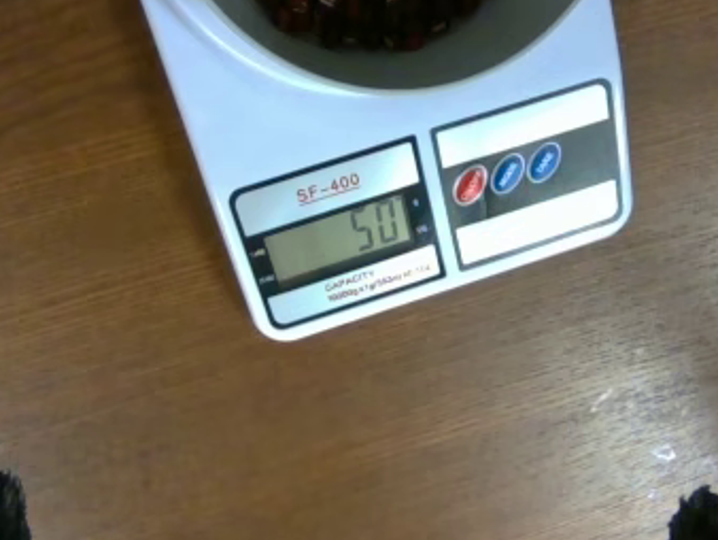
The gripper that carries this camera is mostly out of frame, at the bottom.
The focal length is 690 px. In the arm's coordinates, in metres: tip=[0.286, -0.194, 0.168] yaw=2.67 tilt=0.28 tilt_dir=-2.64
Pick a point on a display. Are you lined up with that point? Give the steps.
Display: pixel (347, 237)
Spot straight below the gripper: (285, 275)
Gap right in the picture ≈ 0.022 m
Gap up in the picture ≈ 0.014 m
Picture right, in the arm's axes = (cos(yaw), sin(yaw)) = (cos(2.67), sin(2.67)) = (-0.891, 0.454)
Picture up, in the arm's axes = (-sin(yaw), cos(yaw)) = (-0.454, -0.891)
Move = gap right * picture right + gap up * picture up = 0.022 * (-0.891, 0.454) + 0.014 * (-0.454, -0.891) = (-0.026, -0.002) m
Goal = tip + move = (0.286, -0.194) + (-0.026, -0.002) = (0.260, -0.196) m
Distance to move = sqrt((-0.026)^2 + (-0.002)^2) = 0.026 m
Lined up (within 0.02 m)? 0.026 >= 0.02, so no
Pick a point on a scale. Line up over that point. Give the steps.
Scale: pixel (413, 171)
Spot straight below the gripper: (285, 275)
Gap right in the picture ≈ 0.046 m
Gap up in the picture ≈ 0.038 m
Picture right, in the arm's axes = (cos(yaw), sin(yaw)) = (cos(2.67), sin(2.67)) = (-0.891, 0.454)
Picture up, in the arm's axes = (-sin(yaw), cos(yaw)) = (-0.454, -0.891)
Move = gap right * picture right + gap up * picture up = 0.046 * (-0.891, 0.454) + 0.038 * (-0.454, -0.891) = (-0.058, -0.013) m
Goal = tip + move = (0.286, -0.194) + (-0.058, -0.013) = (0.228, -0.207) m
Distance to move = sqrt((-0.058)^2 + (-0.013)^2) = 0.059 m
Already lined up (within 0.02 m)? 0.059 >= 0.02, so no
